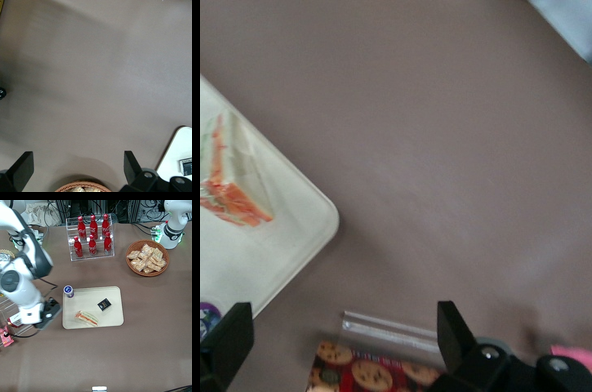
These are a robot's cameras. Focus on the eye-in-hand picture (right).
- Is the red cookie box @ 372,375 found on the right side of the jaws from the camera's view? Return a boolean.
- true
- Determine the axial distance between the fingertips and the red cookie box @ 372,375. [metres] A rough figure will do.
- Approximately 0.18 m.
